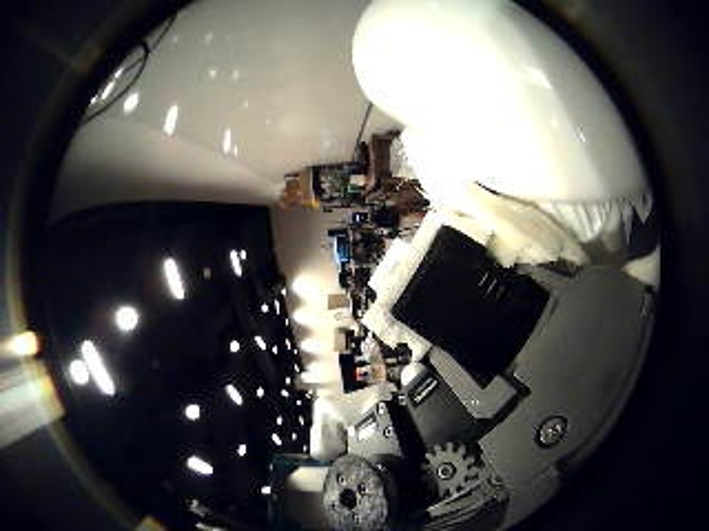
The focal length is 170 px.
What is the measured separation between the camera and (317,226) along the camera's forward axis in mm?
5975

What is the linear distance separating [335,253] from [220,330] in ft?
12.827

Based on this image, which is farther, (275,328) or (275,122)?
(275,328)

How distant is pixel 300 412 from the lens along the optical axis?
5.279 metres

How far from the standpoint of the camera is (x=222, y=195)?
2.888m

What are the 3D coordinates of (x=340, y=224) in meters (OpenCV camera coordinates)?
(-0.468, -1.404, 5.979)

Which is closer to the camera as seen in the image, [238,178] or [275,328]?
[238,178]

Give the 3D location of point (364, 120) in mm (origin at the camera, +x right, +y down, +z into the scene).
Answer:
(82, -1037, 981)

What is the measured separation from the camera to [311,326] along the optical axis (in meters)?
6.558

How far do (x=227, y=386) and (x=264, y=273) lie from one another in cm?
376.1

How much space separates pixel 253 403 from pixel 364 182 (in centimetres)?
581.3

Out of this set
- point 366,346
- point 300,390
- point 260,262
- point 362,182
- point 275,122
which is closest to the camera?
point 275,122

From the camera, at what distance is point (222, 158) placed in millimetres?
1245

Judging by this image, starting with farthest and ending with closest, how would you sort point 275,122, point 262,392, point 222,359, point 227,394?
point 262,392 → point 222,359 → point 227,394 → point 275,122

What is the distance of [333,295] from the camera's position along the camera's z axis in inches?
250.82

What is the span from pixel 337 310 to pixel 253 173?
550.7cm

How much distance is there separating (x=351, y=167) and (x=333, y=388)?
879.4cm

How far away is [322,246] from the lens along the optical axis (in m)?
6.066

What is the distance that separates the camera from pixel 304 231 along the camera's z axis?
6.025 metres

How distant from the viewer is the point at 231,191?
8.740 ft

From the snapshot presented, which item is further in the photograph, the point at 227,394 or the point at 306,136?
the point at 227,394

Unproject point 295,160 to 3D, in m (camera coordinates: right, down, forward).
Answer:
(-0.664, -1.198, 1.702)

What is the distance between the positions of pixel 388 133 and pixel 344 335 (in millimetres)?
6227
